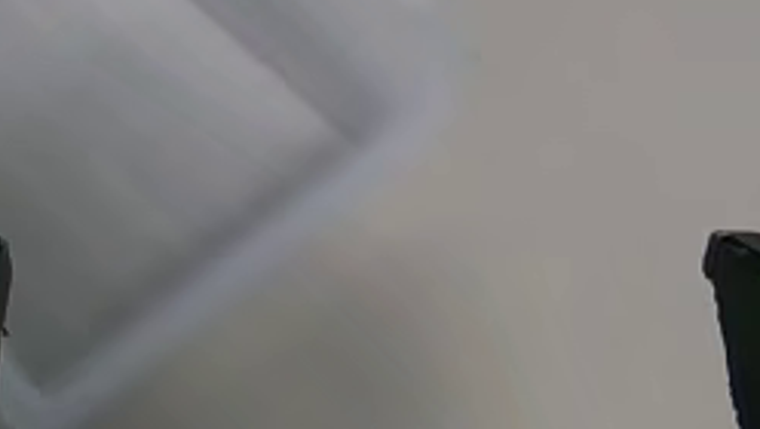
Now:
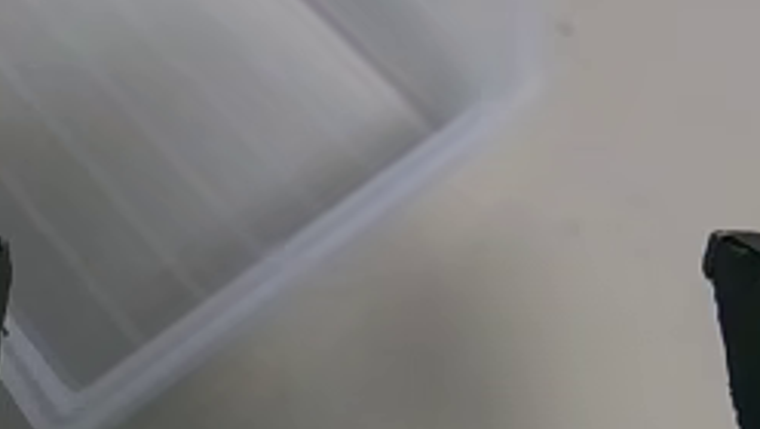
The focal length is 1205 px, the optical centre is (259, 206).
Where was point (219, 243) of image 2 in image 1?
[162, 255]
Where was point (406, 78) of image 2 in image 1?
[325, 100]
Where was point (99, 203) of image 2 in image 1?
[50, 223]
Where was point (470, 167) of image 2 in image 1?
[386, 178]
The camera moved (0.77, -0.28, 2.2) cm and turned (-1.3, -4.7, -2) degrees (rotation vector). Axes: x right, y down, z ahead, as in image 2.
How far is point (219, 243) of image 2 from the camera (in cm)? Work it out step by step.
Match in image 1: (162, 255)
Lens distortion: small
Without the rotation = (162, 255) rotated by (1.3, 4.7, 2) degrees = (260, 226)
Parallax in x = 260 - 219 = 41 px
Pixels from centre = 260 - 259 = 1 px
Depth = (focal length * move right - pixels from centre * move ahead) / parallax = (1205 * 0.77 - 1 * 2.2) / 41 = (927.85 - 2.2) / 41 = 925.65 / 41 = 22.6 cm
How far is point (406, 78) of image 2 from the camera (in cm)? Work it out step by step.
Match in image 1: (325, 100)
Lens distortion: small
Without the rotation = (325, 100) rotated by (1.3, 4.7, 2) degrees = (429, 76)
Parallax in x = 429 - 406 = 23 px
Pixels from centre = 429 - 259 = 170 px
Depth = (focal length * move right - pixels from centre * move ahead) / parallax = (1205 * 0.77 - 170 * 2.2) / 23 = (927.85 - 374) / 23 = 553.85 / 23 = 24.1 cm
